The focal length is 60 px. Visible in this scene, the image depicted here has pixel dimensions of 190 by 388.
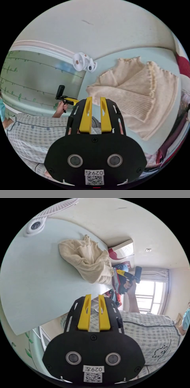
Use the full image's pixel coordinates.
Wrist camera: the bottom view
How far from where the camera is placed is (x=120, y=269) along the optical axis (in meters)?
1.079

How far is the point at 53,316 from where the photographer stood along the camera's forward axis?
0.167 metres

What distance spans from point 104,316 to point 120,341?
3.9cm

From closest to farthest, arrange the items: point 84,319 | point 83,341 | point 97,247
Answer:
point 83,341 < point 84,319 < point 97,247

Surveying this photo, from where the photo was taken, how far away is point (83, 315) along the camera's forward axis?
75 mm

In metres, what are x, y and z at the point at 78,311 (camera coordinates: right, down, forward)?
(-0.027, 0.026, 0.080)

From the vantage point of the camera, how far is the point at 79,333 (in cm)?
4.9

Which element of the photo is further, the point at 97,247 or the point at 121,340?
the point at 97,247

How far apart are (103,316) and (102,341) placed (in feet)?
0.123

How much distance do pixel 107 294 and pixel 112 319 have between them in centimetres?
98.8

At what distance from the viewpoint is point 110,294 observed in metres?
1.112

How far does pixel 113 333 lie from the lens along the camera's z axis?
49 millimetres

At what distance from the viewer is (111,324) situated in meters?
0.064

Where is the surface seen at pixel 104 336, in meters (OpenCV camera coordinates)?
(0.008, 0.043, 0.047)

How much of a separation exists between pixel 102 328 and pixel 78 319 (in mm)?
33

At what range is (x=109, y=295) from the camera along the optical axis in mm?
1084

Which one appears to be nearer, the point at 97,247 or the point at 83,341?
the point at 83,341

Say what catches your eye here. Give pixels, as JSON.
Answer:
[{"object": "checked shirt", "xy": [146, 332]}, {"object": "fan", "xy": [37, 225]}, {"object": "pale blue table", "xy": [39, 277]}, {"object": "beige ribbed sweater", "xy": [87, 261]}, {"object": "bright window", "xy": [150, 293]}]
